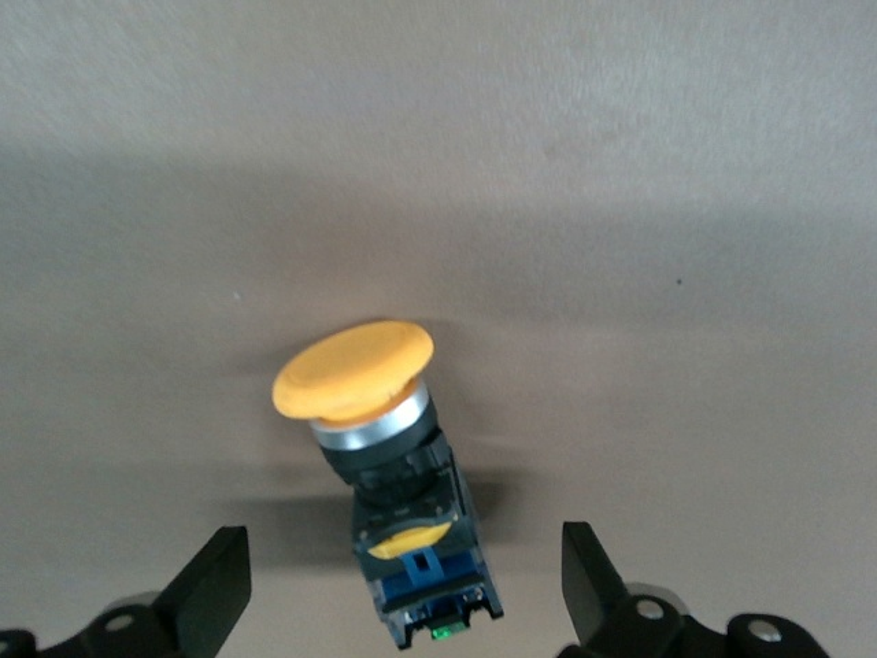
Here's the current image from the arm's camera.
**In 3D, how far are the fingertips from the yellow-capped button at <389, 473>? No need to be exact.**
5 cm

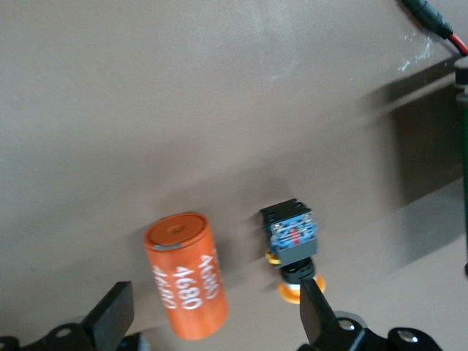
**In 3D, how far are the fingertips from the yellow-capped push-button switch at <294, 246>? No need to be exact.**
8 cm

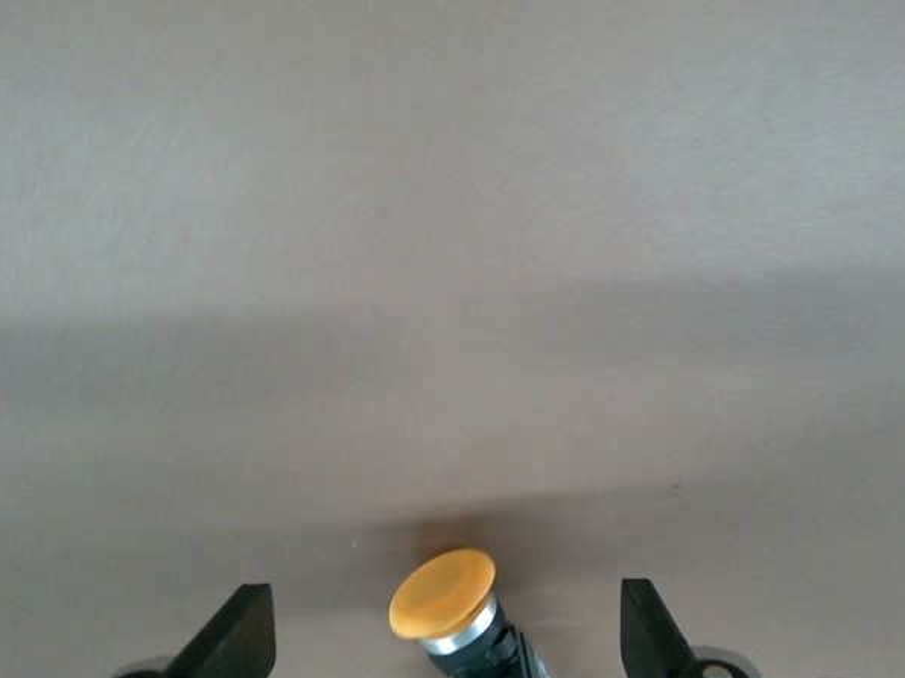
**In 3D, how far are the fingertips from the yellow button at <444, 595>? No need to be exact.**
3 cm

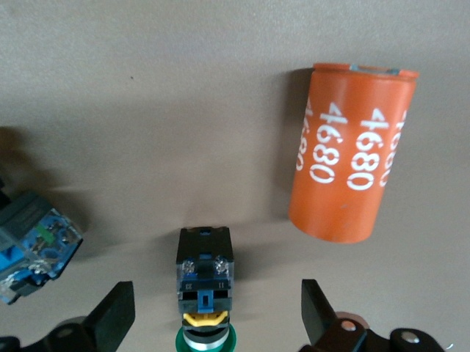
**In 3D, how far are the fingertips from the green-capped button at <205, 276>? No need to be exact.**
2 cm

